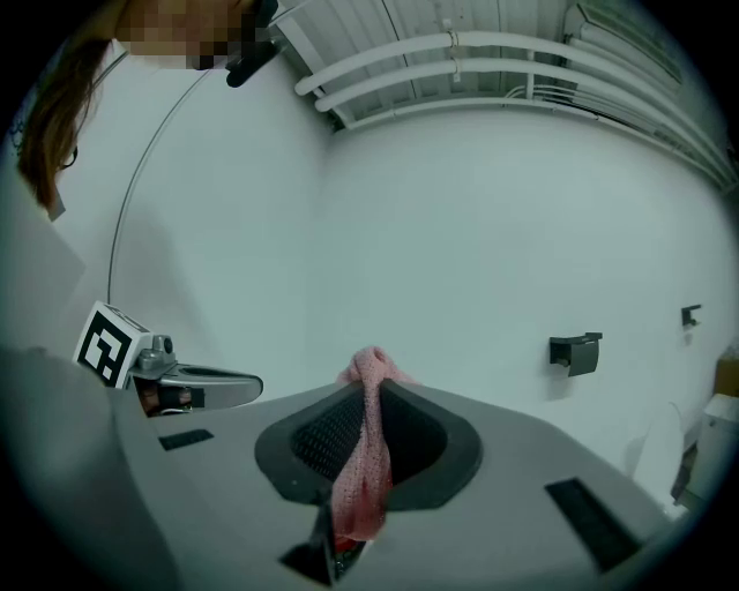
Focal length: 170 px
the point at (523, 301) distance from lens = 20 inches.
farther one between the point at (259, 293) and the point at (502, 376) = The point at (259, 293).
depth at the point at (316, 285) = 33 inches.
camera-nearest of the point at (504, 154) and the point at (353, 149) = The point at (504, 154).
dist the point at (499, 158) to the point at (316, 285) = 44 inches.
the point at (499, 158) depth from viewpoint = 24 inches.
